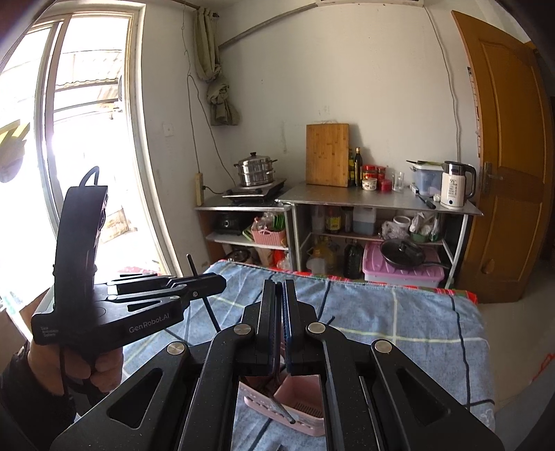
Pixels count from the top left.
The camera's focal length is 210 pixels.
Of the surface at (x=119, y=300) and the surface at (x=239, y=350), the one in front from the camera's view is the surface at (x=239, y=350).
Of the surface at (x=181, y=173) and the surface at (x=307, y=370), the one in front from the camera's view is the surface at (x=307, y=370).
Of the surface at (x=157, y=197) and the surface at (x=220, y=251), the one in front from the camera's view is the surface at (x=157, y=197).
